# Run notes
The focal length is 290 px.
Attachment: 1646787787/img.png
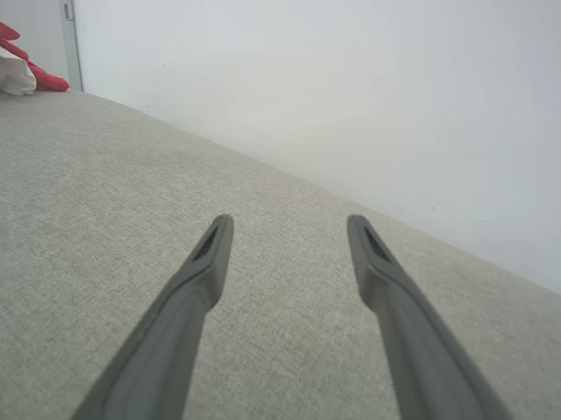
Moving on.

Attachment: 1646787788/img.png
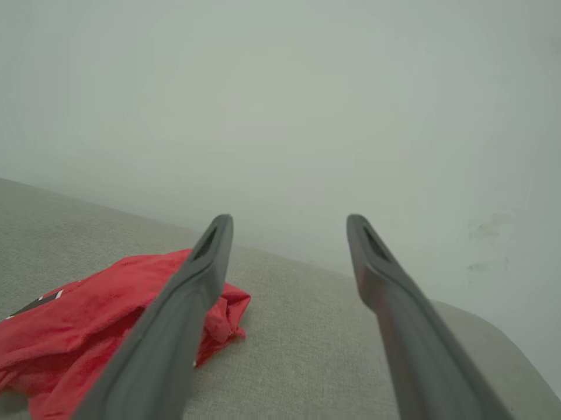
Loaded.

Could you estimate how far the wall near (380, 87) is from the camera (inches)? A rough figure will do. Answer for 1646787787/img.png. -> 17 in
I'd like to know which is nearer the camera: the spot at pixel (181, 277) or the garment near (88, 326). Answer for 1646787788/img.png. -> The spot at pixel (181, 277)
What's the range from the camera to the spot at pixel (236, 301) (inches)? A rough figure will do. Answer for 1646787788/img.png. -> 12 in
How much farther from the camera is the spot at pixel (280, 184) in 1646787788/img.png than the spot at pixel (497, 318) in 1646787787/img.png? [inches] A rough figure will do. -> 17 in
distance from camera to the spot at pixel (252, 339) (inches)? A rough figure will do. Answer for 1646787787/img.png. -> 6 in
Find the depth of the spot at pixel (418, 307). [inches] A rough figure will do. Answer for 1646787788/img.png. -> 3 in
